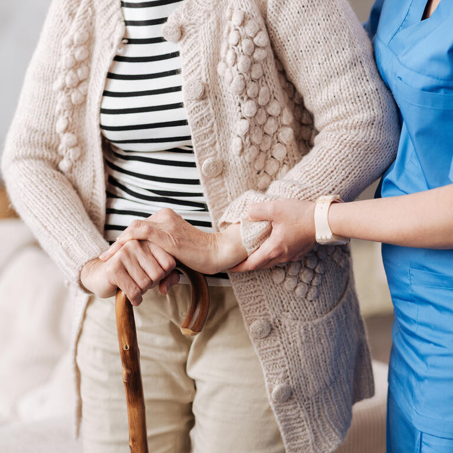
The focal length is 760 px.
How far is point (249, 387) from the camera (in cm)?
97.8
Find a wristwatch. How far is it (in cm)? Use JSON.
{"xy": [324, 221], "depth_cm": 90.0}
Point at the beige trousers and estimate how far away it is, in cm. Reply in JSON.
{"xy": [176, 379], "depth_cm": 102.9}
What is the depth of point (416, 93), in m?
0.864
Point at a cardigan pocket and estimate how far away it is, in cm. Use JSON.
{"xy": [326, 348], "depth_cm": 98.5}
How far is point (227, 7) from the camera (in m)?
0.944
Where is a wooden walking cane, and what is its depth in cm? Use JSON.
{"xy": [134, 353], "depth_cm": 91.8}
